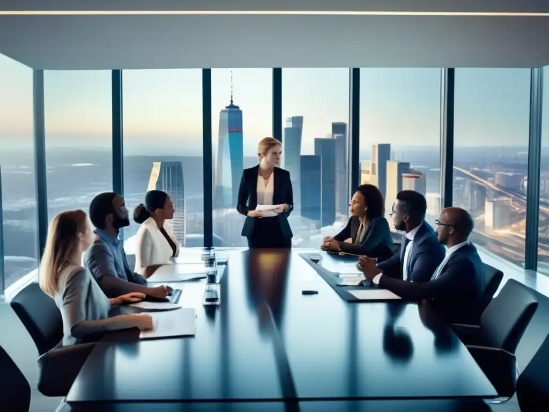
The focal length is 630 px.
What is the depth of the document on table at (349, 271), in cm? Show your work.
Endpoints: (336, 272), (361, 272)
Real span ≈ 16.8 cm
Span in pixels = 361 - 336 = 25 px
Depth = focal length · real span / span in pixels = 630 · 16.8 / 25 = 423.4 cm
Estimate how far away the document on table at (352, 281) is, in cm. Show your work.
Endpoints: (340, 282), (364, 281)
Real span ≈ 14.4 cm
Span in pixels = √((364 - 340)² + (282 - 281)²) = 24 px
Depth = focal length · real span / span in pixels = 630 · 14.4 / 24 = 378.0 cm
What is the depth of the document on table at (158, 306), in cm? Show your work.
Endpoints: (130, 306), (181, 306)
Real span ≈ 26.0 cm
Span in pixels = 181 - 130 = 51 px
Depth = focal length · real span / span in pixels = 630 · 26.0 / 51 = 321.2 cm
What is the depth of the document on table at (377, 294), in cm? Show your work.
Endpoints: (347, 290), (401, 298)
Real span ≈ 29.7 cm
Span in pixels = √((401 - 347)² + (298 - 290)²) = 55 px
Depth = focal length · real span / span in pixels = 630 · 29.7 / 55 = 340.2 cm
